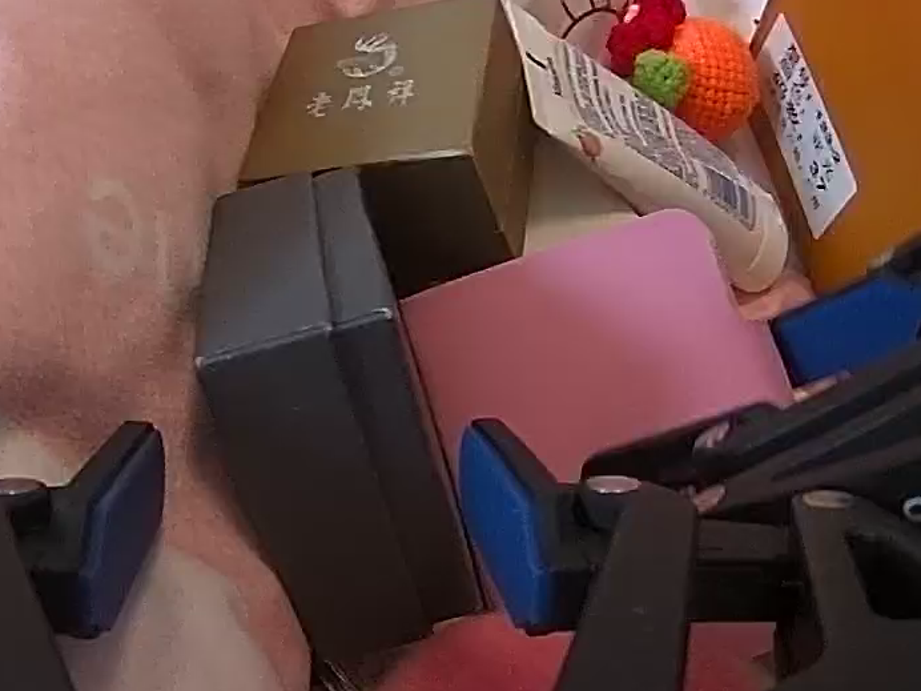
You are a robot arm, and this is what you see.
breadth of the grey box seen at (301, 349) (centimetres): 3
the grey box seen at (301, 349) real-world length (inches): 4
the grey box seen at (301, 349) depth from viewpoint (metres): 0.16
